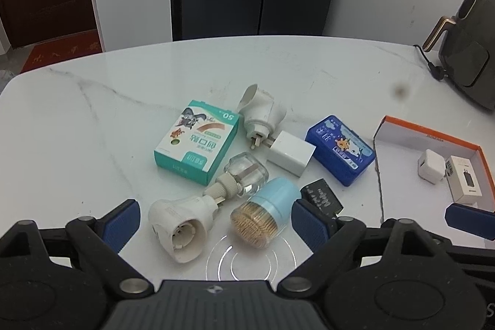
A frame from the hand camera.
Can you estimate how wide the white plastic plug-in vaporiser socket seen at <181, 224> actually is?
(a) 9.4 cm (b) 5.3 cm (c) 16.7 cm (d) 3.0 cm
(b) 5.3 cm
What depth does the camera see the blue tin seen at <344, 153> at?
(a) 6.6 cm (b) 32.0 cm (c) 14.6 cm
(b) 32.0 cm
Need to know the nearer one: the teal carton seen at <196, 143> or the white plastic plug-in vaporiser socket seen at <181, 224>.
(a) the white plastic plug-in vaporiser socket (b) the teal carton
(a) the white plastic plug-in vaporiser socket
